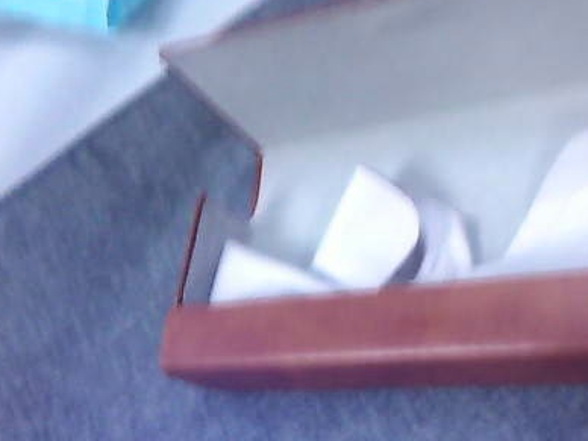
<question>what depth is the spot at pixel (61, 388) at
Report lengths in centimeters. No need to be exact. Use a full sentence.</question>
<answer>The camera sees the spot at pixel (61, 388) at a depth of 27 cm.</answer>
